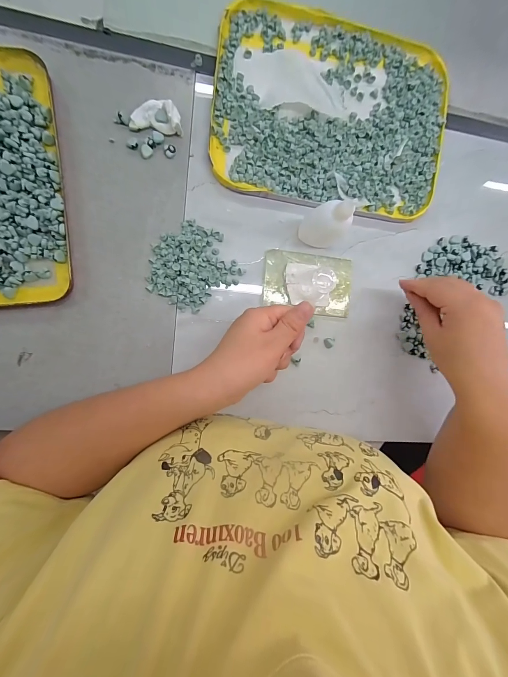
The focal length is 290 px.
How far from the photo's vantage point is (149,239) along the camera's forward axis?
12.29 inches

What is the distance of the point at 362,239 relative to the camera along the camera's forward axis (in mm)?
362

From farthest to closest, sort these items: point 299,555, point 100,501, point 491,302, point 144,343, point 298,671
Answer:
point 144,343, point 491,302, point 100,501, point 299,555, point 298,671

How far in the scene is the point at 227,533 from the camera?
19.0 centimetres

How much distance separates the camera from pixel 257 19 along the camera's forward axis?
32.0 cm

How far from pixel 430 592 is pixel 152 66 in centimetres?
51.4

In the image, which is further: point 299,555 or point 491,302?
point 491,302

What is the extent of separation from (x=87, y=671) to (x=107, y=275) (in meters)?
0.285

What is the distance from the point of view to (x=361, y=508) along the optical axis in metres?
0.223

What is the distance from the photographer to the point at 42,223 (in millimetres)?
278

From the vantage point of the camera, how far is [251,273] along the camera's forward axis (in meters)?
0.338

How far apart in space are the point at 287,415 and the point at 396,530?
154 mm

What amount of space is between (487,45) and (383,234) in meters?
0.290

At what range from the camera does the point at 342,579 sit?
0.607 ft

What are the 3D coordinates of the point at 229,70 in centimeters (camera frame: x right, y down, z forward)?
(-2.8, -28.9, 31.6)

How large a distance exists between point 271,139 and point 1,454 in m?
0.405

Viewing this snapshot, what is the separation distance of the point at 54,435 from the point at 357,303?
13.45 inches

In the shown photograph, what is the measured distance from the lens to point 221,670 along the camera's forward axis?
0.139m

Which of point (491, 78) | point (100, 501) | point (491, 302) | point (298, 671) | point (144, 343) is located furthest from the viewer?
point (491, 78)

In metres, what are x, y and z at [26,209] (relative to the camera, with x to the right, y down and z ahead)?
(-0.220, -0.124, 0.275)

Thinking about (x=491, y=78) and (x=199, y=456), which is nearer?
(x=199, y=456)

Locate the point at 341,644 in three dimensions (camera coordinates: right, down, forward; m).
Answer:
(0.046, 0.162, 0.158)
